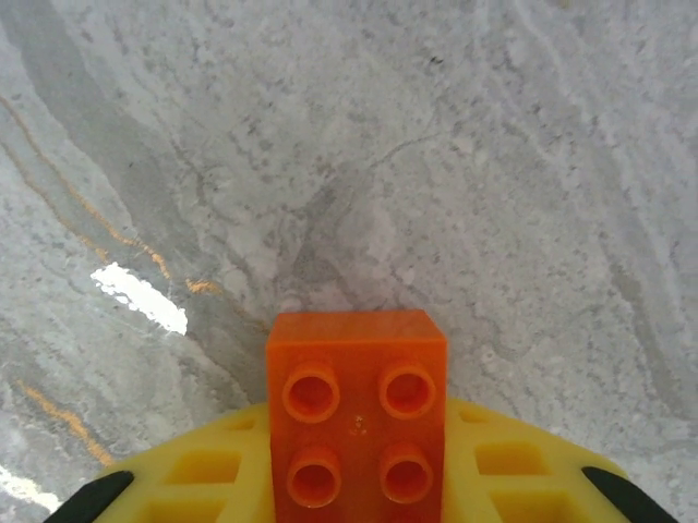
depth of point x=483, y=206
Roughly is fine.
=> ~4 inches.
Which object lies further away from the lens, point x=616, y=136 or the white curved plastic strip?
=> I can't find the white curved plastic strip in this picture.
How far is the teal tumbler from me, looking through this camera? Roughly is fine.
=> The camera can't see the teal tumbler from here.
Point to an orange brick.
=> x=357, y=418
